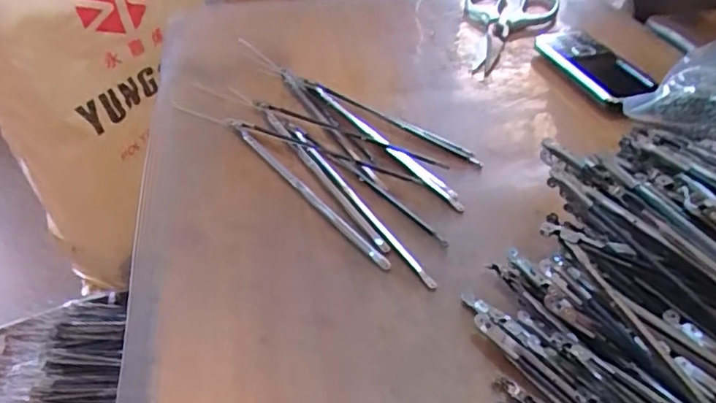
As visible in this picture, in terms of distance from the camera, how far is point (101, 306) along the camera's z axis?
925 mm

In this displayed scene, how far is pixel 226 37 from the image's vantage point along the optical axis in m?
0.542

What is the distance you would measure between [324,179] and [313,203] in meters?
0.024

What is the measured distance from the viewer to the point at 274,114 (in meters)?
0.445

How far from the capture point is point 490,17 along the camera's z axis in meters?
0.578

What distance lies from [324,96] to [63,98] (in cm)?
49.6

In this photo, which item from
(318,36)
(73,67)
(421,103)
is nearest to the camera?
(421,103)

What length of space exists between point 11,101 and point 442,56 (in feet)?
1.952

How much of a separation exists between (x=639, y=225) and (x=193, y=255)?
0.242 meters

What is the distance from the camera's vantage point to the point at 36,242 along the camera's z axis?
3.859 feet

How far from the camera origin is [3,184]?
141.2 cm

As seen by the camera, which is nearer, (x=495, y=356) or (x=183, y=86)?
(x=495, y=356)

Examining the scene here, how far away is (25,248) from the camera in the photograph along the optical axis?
3.848 ft

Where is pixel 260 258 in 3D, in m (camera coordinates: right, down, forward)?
(-0.058, 0.034, 0.330)

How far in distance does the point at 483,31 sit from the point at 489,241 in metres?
0.313

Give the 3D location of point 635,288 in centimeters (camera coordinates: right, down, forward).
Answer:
(13.5, 4.2, 27.1)

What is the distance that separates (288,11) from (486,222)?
0.401 m

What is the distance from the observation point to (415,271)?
1.036ft

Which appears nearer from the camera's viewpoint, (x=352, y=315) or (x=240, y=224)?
(x=352, y=315)

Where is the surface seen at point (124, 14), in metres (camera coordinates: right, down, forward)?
(-0.343, -0.275, 0.817)

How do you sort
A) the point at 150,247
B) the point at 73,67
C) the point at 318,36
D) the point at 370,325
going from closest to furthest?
1. the point at 370,325
2. the point at 150,247
3. the point at 318,36
4. the point at 73,67

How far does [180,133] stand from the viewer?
438 mm

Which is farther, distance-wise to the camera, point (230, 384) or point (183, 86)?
point (183, 86)
